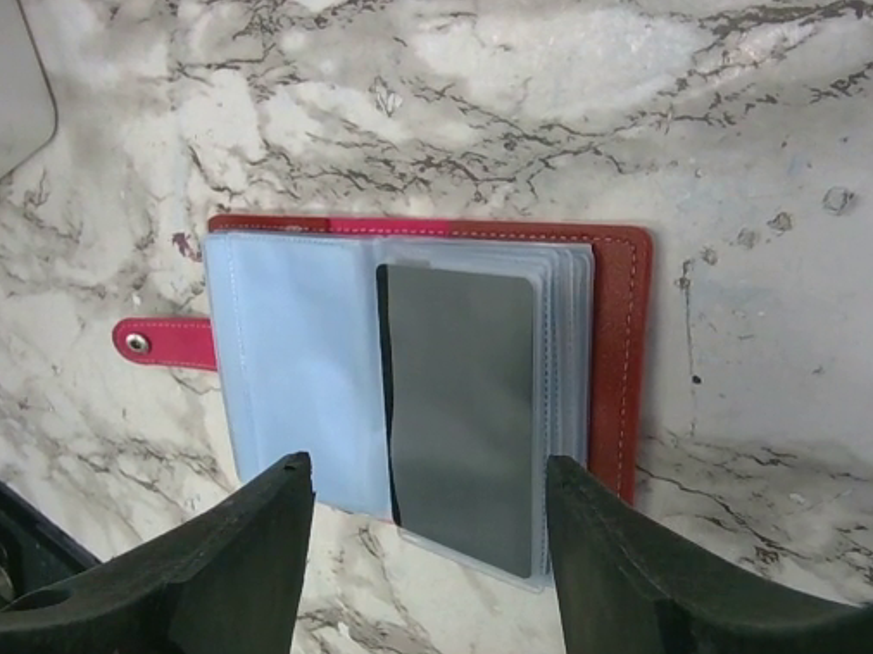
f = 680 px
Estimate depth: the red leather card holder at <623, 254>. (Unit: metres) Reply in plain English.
The red leather card holder at <623, 254> sits about 0.163m away.
